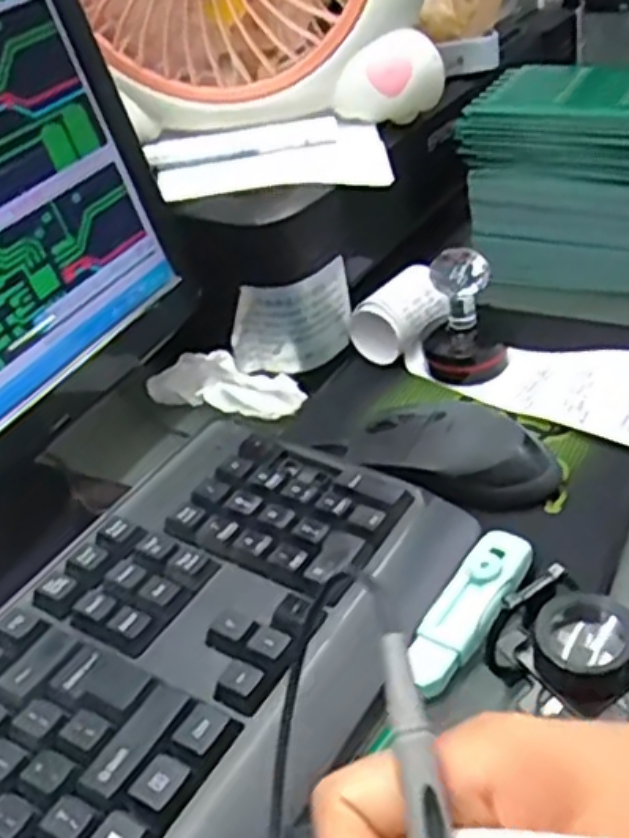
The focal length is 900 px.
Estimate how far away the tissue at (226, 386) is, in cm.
55.0
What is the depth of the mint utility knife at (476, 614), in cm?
39.7
